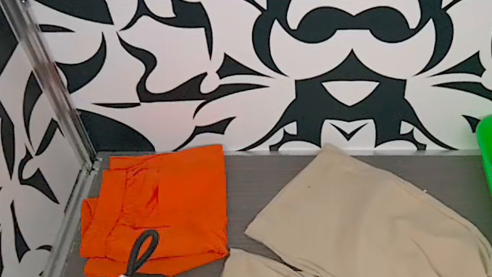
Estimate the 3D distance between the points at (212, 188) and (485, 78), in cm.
61.2
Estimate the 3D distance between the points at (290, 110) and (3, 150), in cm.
55.3
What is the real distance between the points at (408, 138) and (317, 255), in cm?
38.3
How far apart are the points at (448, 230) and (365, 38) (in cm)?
41.4
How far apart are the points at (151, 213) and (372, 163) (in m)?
0.49
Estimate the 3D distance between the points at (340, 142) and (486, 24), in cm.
40.5
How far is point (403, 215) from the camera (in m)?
1.12
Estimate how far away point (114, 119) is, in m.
1.22
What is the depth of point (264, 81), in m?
1.17
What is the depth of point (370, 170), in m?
1.23
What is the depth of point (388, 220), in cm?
111.8
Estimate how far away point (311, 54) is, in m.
1.10
